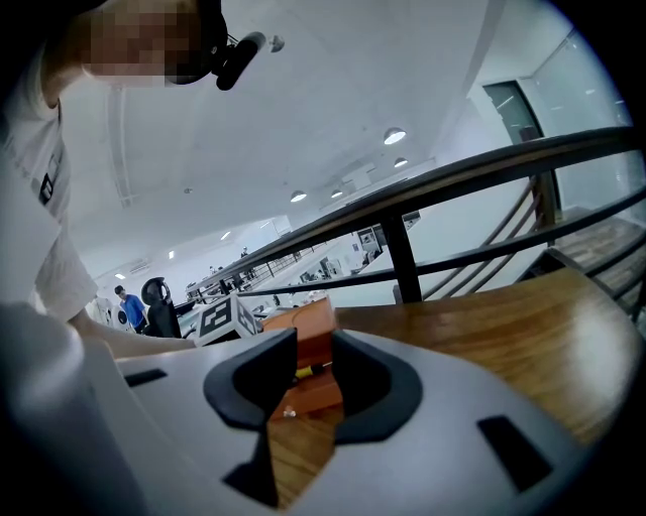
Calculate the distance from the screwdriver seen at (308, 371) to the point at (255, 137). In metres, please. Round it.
roughly 3.4 m
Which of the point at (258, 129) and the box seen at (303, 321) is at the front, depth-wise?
the box seen at (303, 321)
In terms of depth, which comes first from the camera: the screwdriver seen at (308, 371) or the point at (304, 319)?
the screwdriver seen at (308, 371)
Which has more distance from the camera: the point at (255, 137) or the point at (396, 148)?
the point at (396, 148)
